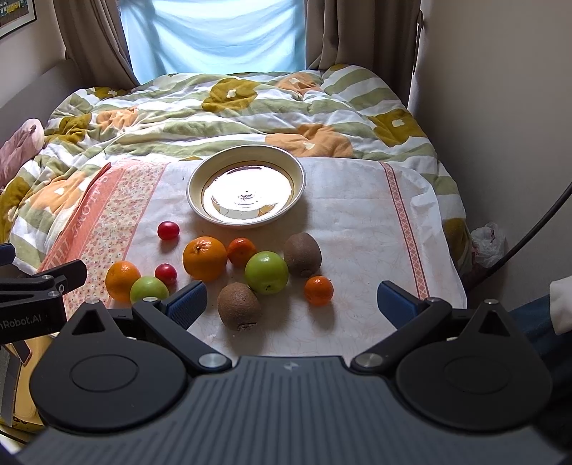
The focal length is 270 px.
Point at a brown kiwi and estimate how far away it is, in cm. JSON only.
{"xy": [302, 255], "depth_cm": 34.1}
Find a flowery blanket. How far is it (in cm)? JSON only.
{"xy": [342, 110], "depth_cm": 93.3}
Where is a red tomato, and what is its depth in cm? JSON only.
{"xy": [167, 230], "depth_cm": 38.8}
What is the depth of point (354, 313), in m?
0.323
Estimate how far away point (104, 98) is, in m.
1.176
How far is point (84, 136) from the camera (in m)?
0.922
